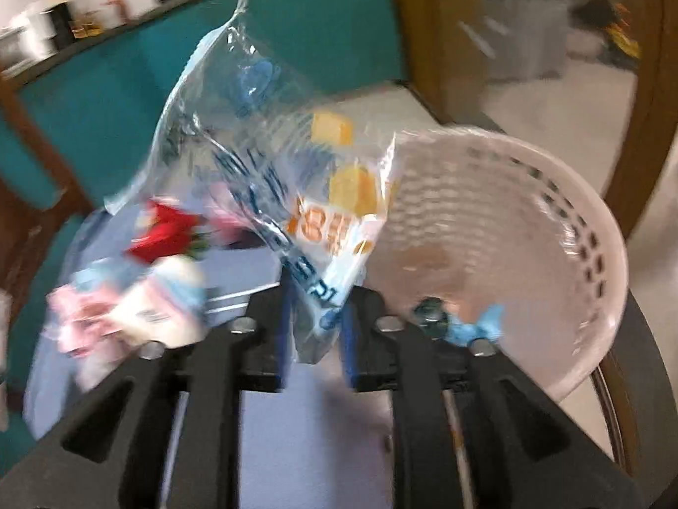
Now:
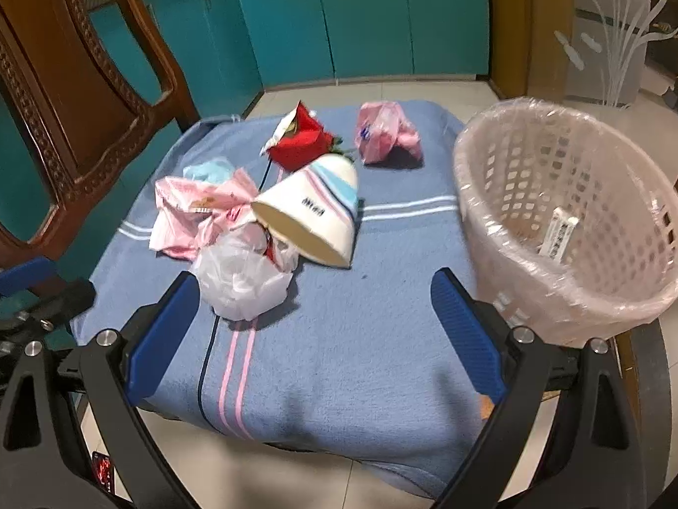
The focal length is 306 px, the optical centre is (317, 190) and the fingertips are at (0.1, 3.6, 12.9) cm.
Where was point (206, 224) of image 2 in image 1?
[91, 329]
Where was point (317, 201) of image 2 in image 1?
[155, 310]
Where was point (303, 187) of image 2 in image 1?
[141, 300]
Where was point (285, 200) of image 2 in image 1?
[127, 315]
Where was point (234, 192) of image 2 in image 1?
[103, 301]
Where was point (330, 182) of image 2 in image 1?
[166, 289]
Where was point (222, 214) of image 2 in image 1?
[99, 321]
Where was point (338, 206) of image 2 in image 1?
[173, 311]
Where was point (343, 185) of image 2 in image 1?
[180, 287]
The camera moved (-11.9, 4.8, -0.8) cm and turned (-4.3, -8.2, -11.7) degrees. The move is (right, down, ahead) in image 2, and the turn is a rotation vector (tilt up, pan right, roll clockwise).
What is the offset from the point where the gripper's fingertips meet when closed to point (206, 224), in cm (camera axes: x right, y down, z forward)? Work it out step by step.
Same point in image 1: (91, 329)
Lens distortion: too large to triangulate
Depth by eye ~ 28.0 cm
Right of the camera ~ -10.7 cm
Down from the camera ~ 3.3 cm
From the fingertips = (right, down, depth) - fingertips = (-10.7, 3.3, 28.0) - (0.1, 3.6, 12.9) = (-10.8, -0.3, 15.1) cm
If I closed now, would that point be between the fingertips? no
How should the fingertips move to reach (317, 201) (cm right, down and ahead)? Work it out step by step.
Same point in image 1: (155, 310)
Lens distortion: too large to triangulate
Depth by eye ~ 24.5 cm
Right of the camera = (x - centre x) * depth / focal length = (317 - 317) * 24.5 / 306 = 0.0 cm
Down from the camera = (y - centre y) * depth / focal length = (201 - 190) * 24.5 / 306 = 0.9 cm
From the fingertips = (right, down, depth) - fingertips = (0.0, 0.9, 24.5) - (0.1, 3.6, 12.9) = (-0.1, -2.7, 11.6) cm
If I closed now, would that point be between the fingertips? no
